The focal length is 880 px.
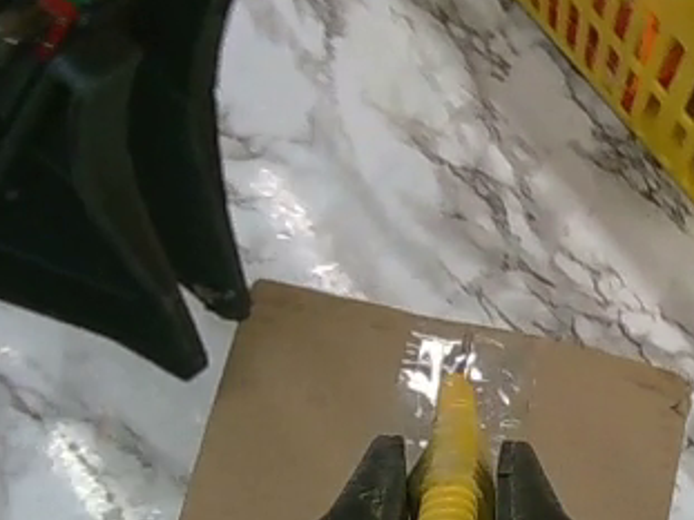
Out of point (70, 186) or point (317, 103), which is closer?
point (70, 186)

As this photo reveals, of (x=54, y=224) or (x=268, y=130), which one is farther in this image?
(x=268, y=130)

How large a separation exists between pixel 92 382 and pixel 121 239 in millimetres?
192

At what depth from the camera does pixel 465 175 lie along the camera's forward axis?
1.455 feet

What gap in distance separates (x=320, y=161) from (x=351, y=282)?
6.6 centimetres

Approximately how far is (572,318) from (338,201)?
129mm

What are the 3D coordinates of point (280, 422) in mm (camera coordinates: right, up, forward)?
(-23, -56, 305)

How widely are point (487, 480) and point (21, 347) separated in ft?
1.158

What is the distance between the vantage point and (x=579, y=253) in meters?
0.423

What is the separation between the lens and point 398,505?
0.111m

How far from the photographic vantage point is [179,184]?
0.290 meters

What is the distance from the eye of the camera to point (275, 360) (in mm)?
313

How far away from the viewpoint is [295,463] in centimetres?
30.0

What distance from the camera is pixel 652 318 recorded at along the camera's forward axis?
1.338 ft

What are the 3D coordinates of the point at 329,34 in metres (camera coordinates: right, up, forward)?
(-0.008, 0.117, 0.478)

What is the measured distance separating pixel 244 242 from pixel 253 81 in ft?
0.287

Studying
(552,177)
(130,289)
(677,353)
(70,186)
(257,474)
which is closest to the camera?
(70,186)

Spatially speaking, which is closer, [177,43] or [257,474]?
[177,43]

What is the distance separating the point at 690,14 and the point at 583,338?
15.9cm

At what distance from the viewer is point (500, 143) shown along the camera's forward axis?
1.467ft

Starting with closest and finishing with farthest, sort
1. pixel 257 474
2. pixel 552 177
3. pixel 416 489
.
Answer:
pixel 416 489, pixel 257 474, pixel 552 177

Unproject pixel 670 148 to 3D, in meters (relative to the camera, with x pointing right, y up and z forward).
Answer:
(0.152, 0.053, 0.401)

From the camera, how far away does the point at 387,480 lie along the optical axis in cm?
12.1
